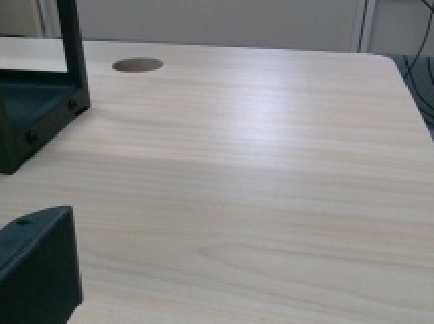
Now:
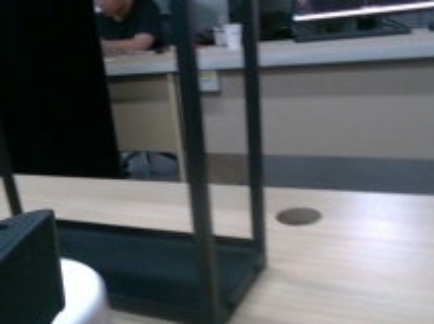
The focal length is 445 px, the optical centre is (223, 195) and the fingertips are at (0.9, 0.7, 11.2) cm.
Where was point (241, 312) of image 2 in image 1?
[49, 148]
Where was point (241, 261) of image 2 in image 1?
[51, 97]
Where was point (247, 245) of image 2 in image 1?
[62, 81]
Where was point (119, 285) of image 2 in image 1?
out of view
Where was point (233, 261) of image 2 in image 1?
[39, 96]
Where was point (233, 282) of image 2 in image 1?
[36, 115]
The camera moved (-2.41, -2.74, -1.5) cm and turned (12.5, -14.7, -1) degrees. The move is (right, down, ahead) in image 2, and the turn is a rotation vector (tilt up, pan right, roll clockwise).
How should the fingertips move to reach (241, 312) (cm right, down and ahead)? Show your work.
Match in image 1: (49, 148)
Lens distortion: small
Without the rotation = (49, 148) rotated by (-12.5, 14.7, 1) degrees = (171, 244)
Parallax in x = 171 - 241 = -70 px
Pixels from centre = 171 - 223 = -52 px
Depth = (focal length * move right - pixels from centre * move ahead) / parallax = (445 * (-2.41) - (-52) * (-1.5)) / (-70) = (-1072.45 - 78) / (-70) = -1150.45 / (-70) = 16.4 cm
Right of the camera = (x - centre x) * depth / focal length = (241 - 223) * 16.4 / 445 = 0.7 cm
Down from the camera = (y - centre y) * depth / focal length = (312 - 195) * 16.4 / 445 = 4.3 cm
From the fingertips = (right, down, depth) - fingertips = (0.7, 4.3, 16.4) - (0.9, 0.7, 11.2) = (-0.2, 3.6, 5.2) cm
Between the fingers? no
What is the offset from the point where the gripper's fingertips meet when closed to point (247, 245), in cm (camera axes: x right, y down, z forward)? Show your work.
Match in image 1: (62, 81)
Lens distortion: small
Without the rotation = (62, 81) rotated by (-12.5, 14.7, 1) degrees = (187, 183)
Parallax in y = 183 - 245 = -62 px
Pixels from centre = 183 - 195 = -12 px
Depth = (focal length * move down - pixels from centre * move ahead) / parallax = (445 * (-2.74) - (-12) * (-1.5)) / (-62) = (-1219.3 - 18) / (-62) = -1237.3 / (-62) = 20.0 cm
Right of the camera = (x - centre x) * depth / focal length = (247 - 223) * 20.0 / 445 = 1.1 cm
Down from the camera = (y - centre y) * depth / focal length = (245 - 195) * 20.0 / 445 = 2.2 cm
From the fingertips = (right, down, depth) - fingertips = (1.1, 2.2, 20.0) - (0.9, 0.7, 11.2) = (0.2, 1.5, 8.8) cm
Between the fingers? no
